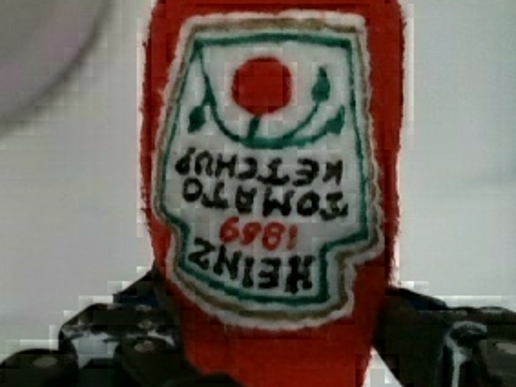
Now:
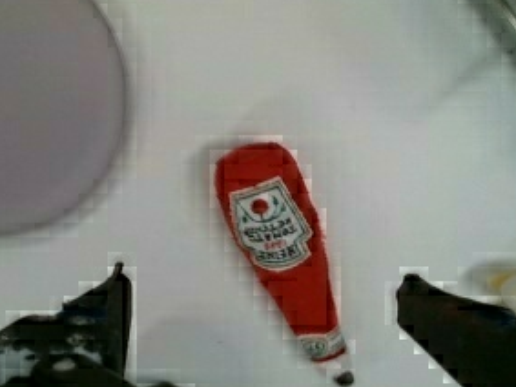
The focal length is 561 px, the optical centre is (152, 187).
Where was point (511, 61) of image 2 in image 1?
out of view
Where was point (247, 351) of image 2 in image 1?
out of view
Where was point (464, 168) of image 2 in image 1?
out of view
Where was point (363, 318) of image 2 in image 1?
out of view
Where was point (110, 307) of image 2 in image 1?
on the gripper
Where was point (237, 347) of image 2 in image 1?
out of view
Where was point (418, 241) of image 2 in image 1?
out of view
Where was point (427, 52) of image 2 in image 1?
out of view
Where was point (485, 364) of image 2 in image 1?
on the gripper
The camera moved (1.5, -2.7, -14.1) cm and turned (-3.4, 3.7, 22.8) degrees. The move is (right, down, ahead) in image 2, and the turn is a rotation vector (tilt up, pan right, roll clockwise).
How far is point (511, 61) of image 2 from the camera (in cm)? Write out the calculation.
Match in image 1: out of view, so can't triangulate
Depth by eye ≈ 48.8 cm
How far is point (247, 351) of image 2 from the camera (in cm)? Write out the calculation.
Match in image 1: out of view, so can't triangulate
Depth by eye ≈ 48.1 cm
